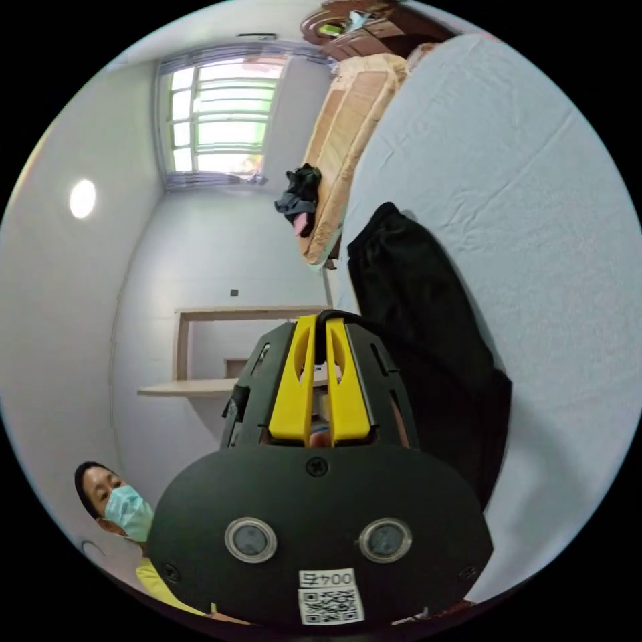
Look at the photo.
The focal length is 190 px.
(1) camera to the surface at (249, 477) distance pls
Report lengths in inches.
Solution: ~1.6 inches
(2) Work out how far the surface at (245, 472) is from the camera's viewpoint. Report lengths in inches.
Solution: ~1.6 inches
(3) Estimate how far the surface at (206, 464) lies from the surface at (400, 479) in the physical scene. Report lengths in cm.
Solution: ~5.9 centimeters
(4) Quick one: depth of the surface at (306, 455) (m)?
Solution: ~0.048 meters
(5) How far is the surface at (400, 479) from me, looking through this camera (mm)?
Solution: ~41 millimeters
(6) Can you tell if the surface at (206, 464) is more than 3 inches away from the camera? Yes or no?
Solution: No
